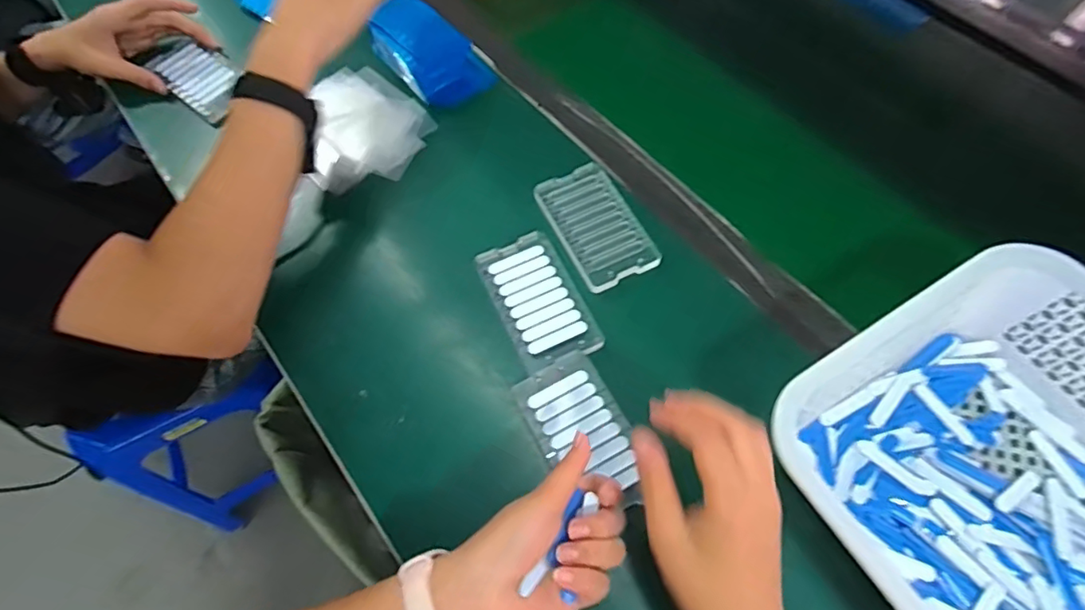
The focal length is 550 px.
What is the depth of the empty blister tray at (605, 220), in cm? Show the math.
Edges: (550, 178), (616, 285)
Real size: about 11.5 cm
Apparent size = sqrt((616 - 550)^2 + (285 - 178)^2) = 126 px
Depth = focal length * real size / apparent size = 550 * 11.5 / 126 = 50.2 cm
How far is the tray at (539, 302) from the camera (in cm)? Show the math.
Edges: (525, 234), (585, 354)
Real size: about 11.5 cm
Apparent size = sqrt((585 - 525)^2 + (354 - 234)^2) = 134 px
Depth = focal length * real size / apparent size = 550 * 11.5 / 134 = 47.2 cm
